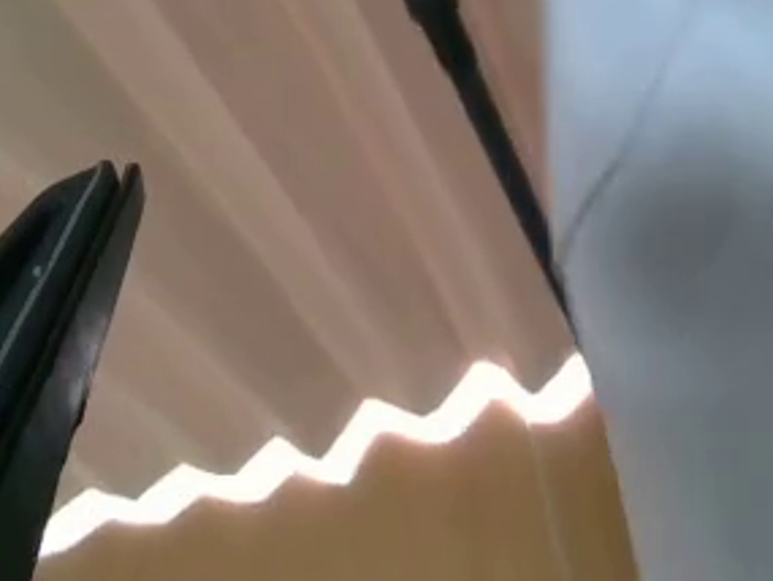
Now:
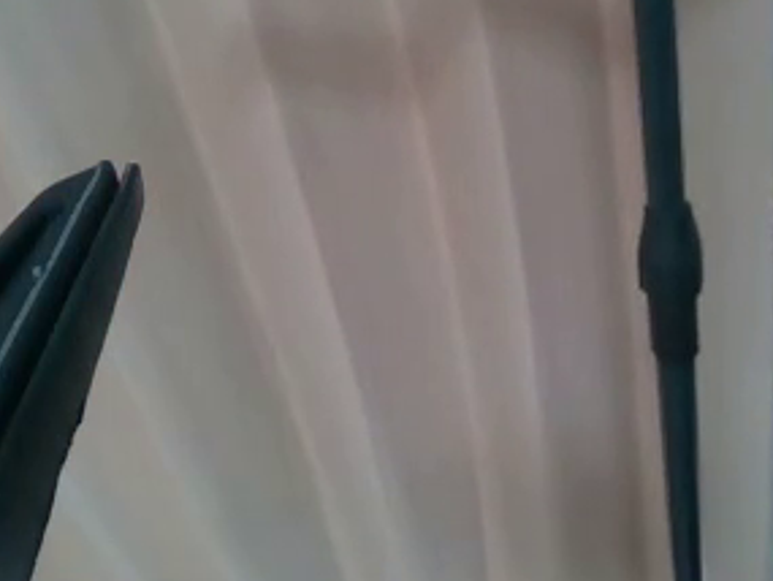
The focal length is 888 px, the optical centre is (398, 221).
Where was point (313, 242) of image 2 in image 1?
[196, 74]
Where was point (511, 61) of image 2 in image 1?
out of view
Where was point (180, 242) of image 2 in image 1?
[87, 107]
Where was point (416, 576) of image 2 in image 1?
[391, 338]
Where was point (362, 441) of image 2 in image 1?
[302, 234]
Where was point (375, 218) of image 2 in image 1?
[240, 37]
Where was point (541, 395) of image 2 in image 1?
[432, 150]
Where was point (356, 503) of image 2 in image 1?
[319, 290]
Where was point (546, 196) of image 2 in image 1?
out of view
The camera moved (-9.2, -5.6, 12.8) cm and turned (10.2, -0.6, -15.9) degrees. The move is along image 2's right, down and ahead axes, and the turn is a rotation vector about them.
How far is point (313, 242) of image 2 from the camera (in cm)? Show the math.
Same point in image 1: (196, 74)
Lens distortion: small
With the camera's turn undone = (196, 74) rotated by (-10.2, 0.6, 15.9) degrees = (235, 184)
Shift in x = 235 - 313 = -78 px
Pixels from centre = 235 - 398 = -163 px
Depth = (focal length * move right - pixels from centre * move ahead) / shift = (888 * (-9.2) - (-163) * 12.8) / (-78) = (-8169.6 - (-2086.4)) / (-78) = -6083.2 / (-78) = 78.0 cm
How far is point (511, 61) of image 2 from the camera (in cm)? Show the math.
Same point in image 1: out of view, so can't triangulate
Estimated depth ~ 65.7 cm
